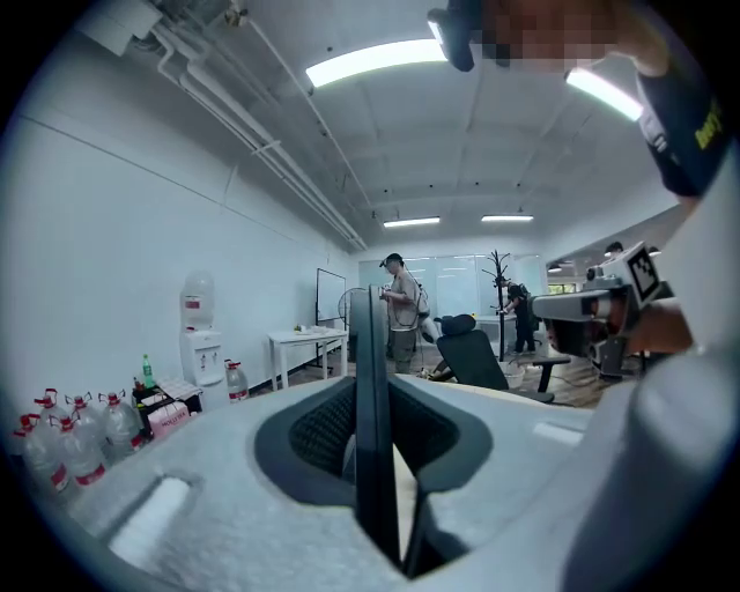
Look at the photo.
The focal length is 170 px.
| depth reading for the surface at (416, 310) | 1.98m |
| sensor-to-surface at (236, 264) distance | 1.69m |
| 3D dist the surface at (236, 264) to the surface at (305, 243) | 1.53m |
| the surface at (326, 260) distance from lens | 3.80m |
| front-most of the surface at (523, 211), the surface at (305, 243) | The surface at (305, 243) |
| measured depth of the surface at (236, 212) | 1.63m |
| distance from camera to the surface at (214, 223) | 1.38m |
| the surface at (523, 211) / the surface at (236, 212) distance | 6.38m |
